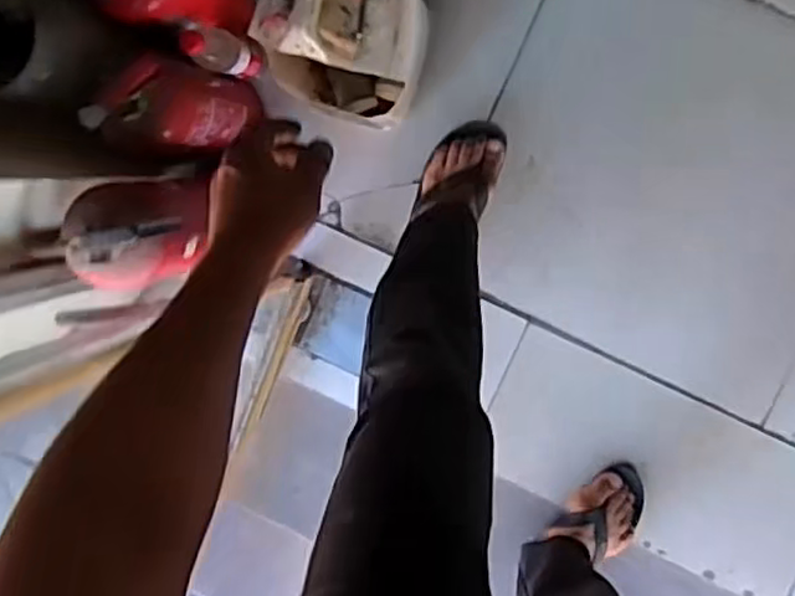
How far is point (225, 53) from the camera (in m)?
1.115
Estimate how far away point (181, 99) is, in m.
1.069
